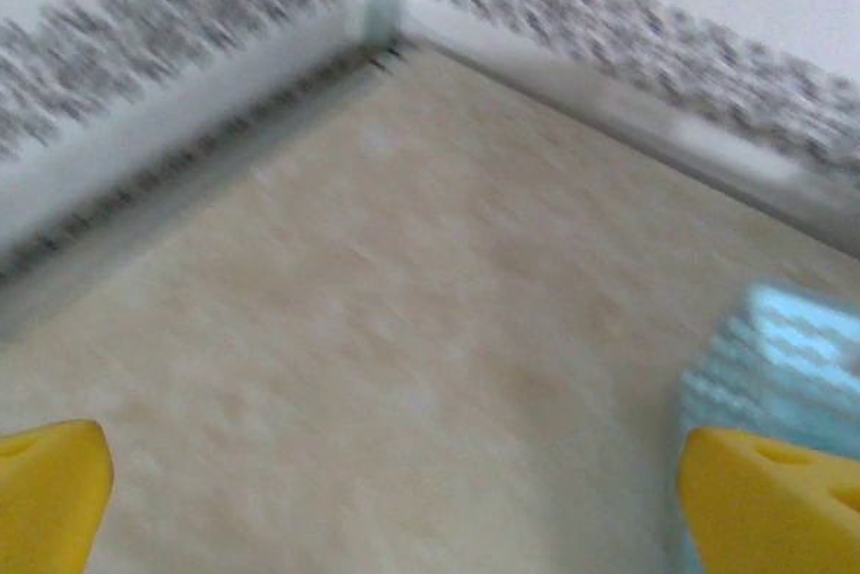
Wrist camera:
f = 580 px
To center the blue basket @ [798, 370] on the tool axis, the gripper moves 22.5 centimeters to the right and 12.8 centimeters down.
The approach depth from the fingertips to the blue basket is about 18.4 centimeters.
